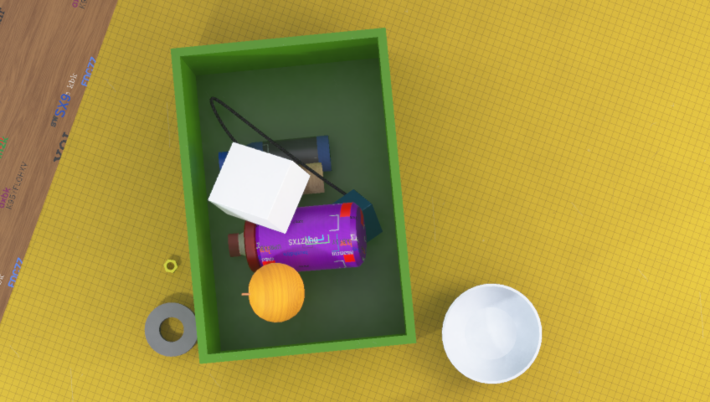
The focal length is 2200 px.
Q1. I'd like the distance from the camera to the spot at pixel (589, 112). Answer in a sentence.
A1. The spot at pixel (589, 112) appears at a camera distance of 2.85 meters.

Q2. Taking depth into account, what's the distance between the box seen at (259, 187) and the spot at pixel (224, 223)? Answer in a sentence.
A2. Taking depth into account, the box seen at (259, 187) and the spot at pixel (224, 223) are 0.23 meters apart.

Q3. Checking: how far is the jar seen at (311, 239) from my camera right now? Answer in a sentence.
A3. The depth of the jar seen at (311, 239) is 2.65 meters.

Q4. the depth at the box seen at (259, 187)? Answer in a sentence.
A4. The box seen at (259, 187) has a depth from the camera of 2.62 meters.

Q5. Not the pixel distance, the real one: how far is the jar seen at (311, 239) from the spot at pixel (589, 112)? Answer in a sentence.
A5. In the real scene, the jar seen at (311, 239) and the spot at pixel (589, 112) are separated by 0.44 meters, point to point.

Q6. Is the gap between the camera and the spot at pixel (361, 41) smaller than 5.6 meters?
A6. Yes.

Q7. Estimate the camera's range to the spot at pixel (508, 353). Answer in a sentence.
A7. From where the picture was taken, the spot at pixel (508, 353) is about 2.83 meters away.

